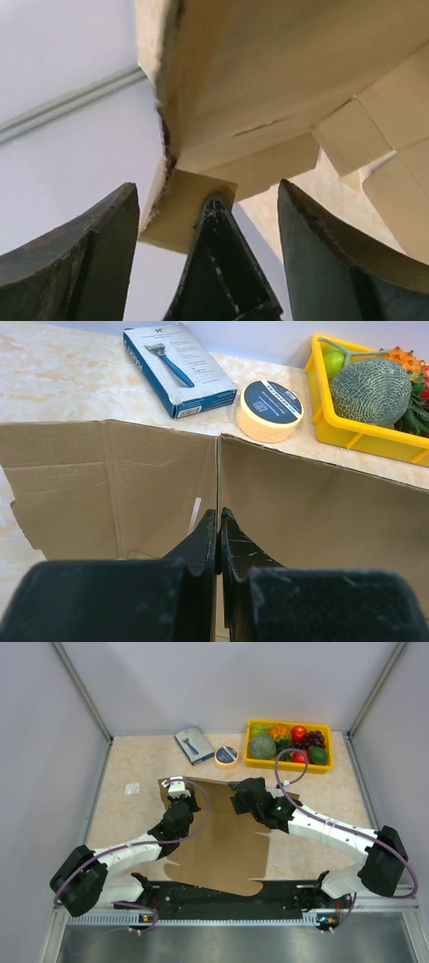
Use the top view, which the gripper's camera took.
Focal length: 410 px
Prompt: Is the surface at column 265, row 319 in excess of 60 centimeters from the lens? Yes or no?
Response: No.

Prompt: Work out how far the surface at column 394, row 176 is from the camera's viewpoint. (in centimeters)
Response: The camera sees the surface at column 394, row 176 at a depth of 36.3 centimeters.

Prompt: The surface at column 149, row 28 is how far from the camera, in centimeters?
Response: The camera sees the surface at column 149, row 28 at a depth of 69.4 centimeters.

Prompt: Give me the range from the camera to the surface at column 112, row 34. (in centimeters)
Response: Looking through the camera, the surface at column 112, row 34 is about 75.0 centimeters away.

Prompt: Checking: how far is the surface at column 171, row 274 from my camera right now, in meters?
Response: The surface at column 171, row 274 sits 0.738 meters from the camera.

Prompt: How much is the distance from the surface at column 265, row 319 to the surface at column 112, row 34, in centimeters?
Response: The distance separating the surface at column 265, row 319 and the surface at column 112, row 34 is roughly 64.4 centimeters.

